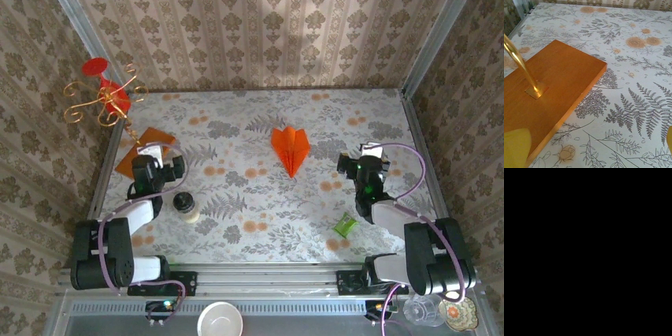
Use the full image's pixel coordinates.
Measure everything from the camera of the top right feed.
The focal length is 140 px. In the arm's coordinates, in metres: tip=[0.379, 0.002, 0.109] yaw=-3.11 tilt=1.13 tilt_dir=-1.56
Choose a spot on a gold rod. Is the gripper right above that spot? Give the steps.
Gold rod: at (511, 52)
Where the gripper would land: (596, 159)
Error right in the picture ≈ -0.091 m
Error up in the picture ≈ 0.085 m
Picture right, in the arm's axes = (cos(yaw), sin(yaw)) = (cos(-3.11), sin(-3.11)) = (-1.000, -0.032)
Picture up, in the arm's axes = (-sin(yaw), cos(yaw)) = (0.032, -1.000)
Move = error right * picture right + error up * picture up = -0.091 * (-1.000, -0.032) + 0.085 * (0.032, -1.000) = (0.094, -0.082) m
Target = tip + move = (0.379, 0.002) + (0.094, -0.082) = (0.473, -0.080) m
Distance to move = sqrt(0.094^2 + (-0.082)^2) = 0.125 m
Lined up (within 0.02 m)? 0.125 >= 0.02, so no
